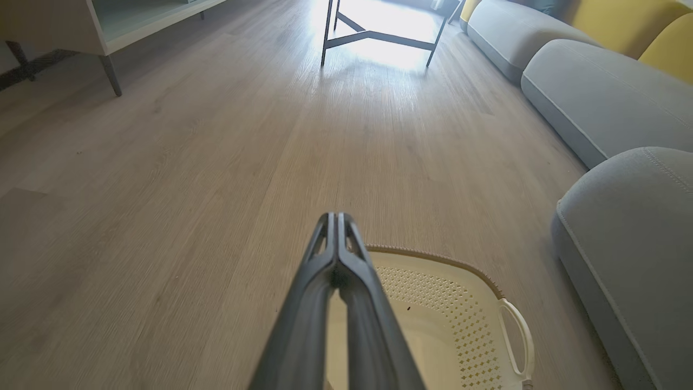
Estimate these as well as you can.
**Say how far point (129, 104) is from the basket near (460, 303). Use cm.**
112.4 centimetres

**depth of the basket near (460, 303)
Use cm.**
47.7 centimetres

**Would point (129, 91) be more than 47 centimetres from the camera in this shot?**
Yes

